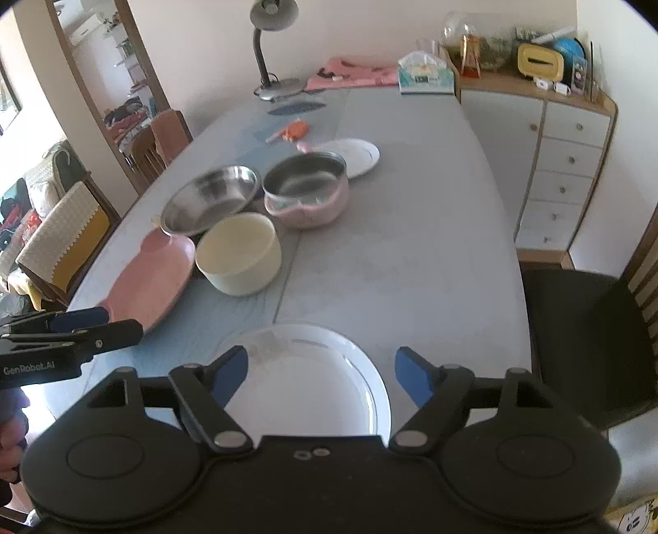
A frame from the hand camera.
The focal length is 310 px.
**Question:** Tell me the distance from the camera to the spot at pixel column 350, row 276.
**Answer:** The camera is 37.8 centimetres from the spot at pixel column 350, row 276.

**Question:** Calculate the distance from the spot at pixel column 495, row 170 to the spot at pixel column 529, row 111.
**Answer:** Approximately 25.6 centimetres.

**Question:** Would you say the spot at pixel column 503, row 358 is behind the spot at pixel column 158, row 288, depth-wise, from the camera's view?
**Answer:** No

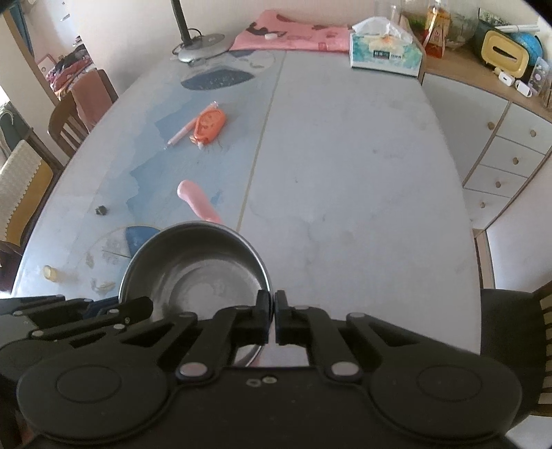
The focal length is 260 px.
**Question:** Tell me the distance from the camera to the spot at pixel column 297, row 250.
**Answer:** The camera is 28.8 centimetres from the spot at pixel column 297, row 250.

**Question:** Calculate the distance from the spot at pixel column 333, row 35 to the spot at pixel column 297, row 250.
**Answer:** Approximately 62.7 centimetres.

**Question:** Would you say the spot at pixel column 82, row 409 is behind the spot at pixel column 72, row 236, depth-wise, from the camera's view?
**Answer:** No

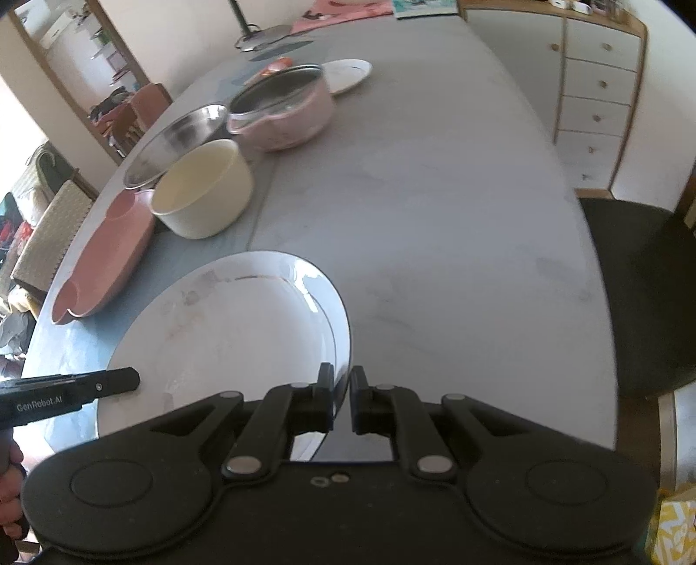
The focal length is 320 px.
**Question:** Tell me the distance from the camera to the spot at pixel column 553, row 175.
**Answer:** The camera is 23.1 centimetres from the spot at pixel column 553, row 175.

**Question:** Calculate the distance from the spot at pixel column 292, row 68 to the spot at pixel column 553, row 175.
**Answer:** Approximately 33.0 centimetres.

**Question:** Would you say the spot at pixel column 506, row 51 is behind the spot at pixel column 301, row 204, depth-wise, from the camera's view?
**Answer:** Yes

